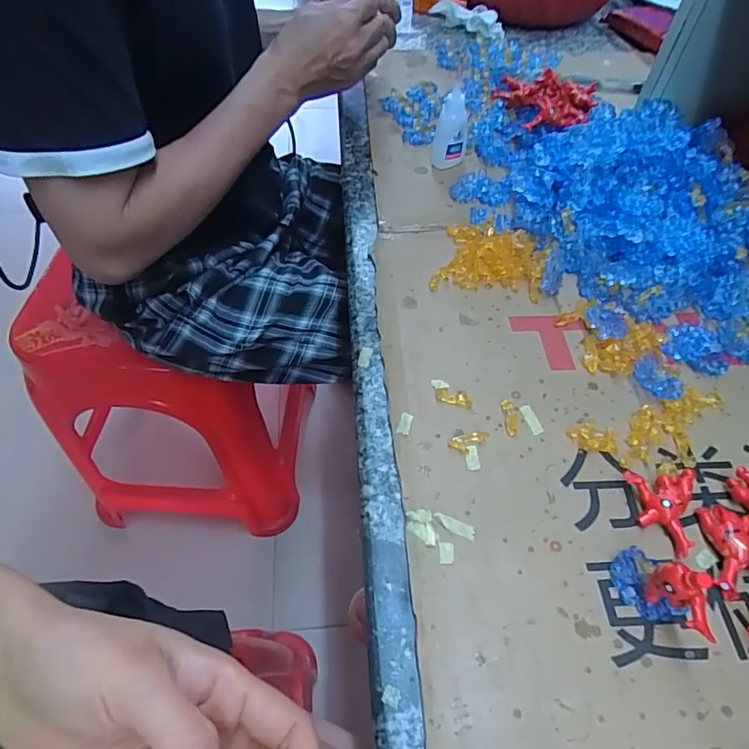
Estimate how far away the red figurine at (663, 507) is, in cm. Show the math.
Opposite edges: (682, 468), (682, 558)
Actual size ≈ 5.1 cm
Size in pixels = 558 - 468 = 90 px
Focal length ≈ 500 px
Depth = focal length × actual size / size in pixels = 500 × 5.1 / 90 = 28.3 cm
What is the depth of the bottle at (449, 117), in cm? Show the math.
Opposite edges: (460, 65), (442, 169)
Actual size ≈ 9.5 cm
Size in pixels = √((460 - 442)² + (169 - 65)²) = 106 px
Depth = focal length × actual size / size in pixels = 500 × 9.5 / 106 = 44.8 cm
